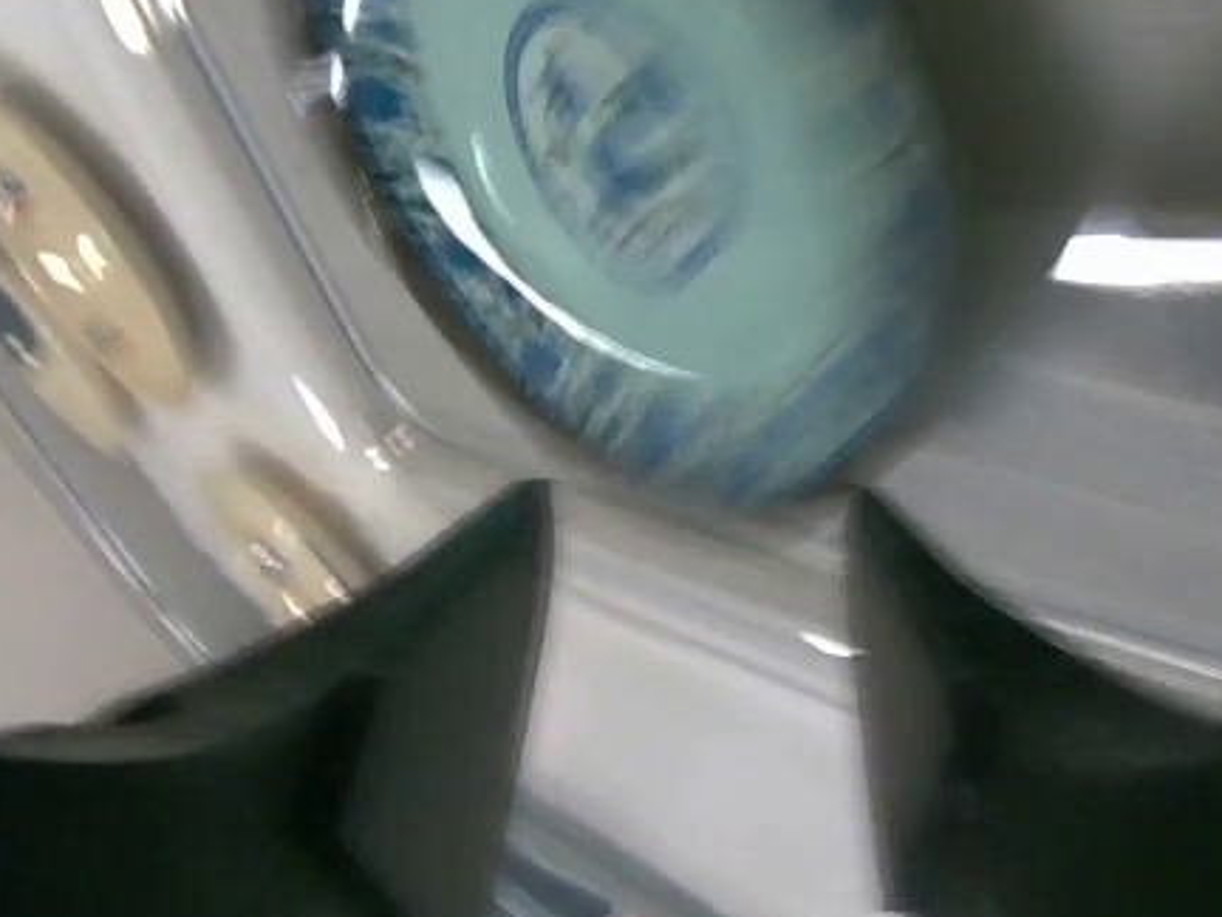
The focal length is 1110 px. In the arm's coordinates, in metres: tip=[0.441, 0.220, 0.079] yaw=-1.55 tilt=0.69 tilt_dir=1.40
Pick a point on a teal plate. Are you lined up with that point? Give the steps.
Teal plate: at (635, 94)
Going straight down, the gripper lands at: (879, 337)
Gap right in the picture ≈ -0.050 m
Gap up in the picture ≈ 0.024 m
Picture right, in the arm's axes = (cos(yaw), sin(yaw)) = (cos(-1.55), sin(-1.55)) = (0.021, -1.000)
Picture up, in the arm's axes = (-sin(yaw), cos(yaw)) = (1.000, 0.021)
Move = gap right × picture right + gap up × picture up = -0.050 × (0.021, -1.000) + 0.024 × (1.000, 0.021) = (0.023, 0.051) m
New position = tip + move = (0.441, 0.220) + (0.023, 0.051) = (0.464, 0.271) m
Distance to move = √(0.023² + 0.051²) = 0.056 m
Lined up (within 0.02 m)? 0.056 ≥ 0.02, so no
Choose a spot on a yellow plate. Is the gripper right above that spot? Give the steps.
Yellow plate: at (63, 230)
Going straight down, the gripper lands at: (879, 337)
Gap right in the picture ≈ -0.406 m
Gap up in the picture ≈ -0.165 m (as if seen from straight overhead; perspective puts the point's pixel above the landing spot)
Picture right, in the arm's axes = (cos(yaw), sin(yaw)) = (cos(-1.55), sin(-1.55)) = (0.021, -1.000)
Picture up, in the arm's axes = (-sin(yaw), cos(yaw)) = (1.000, 0.021)
Move = gap right × picture right + gap up × picture up = -0.406 × (0.021, -1.000) + (-0.165) × (1.000, 0.021) = (-0.174, 0.403) m
New position = tip + move = (0.441, 0.220) + (-0.174, 0.403) = (0.267, 0.623) m
Distance to move = √((-0.174)² + 0.403²) = 0.439 m
Lined up (within 0.02 m)? 0.439 ≥ 0.02, so no
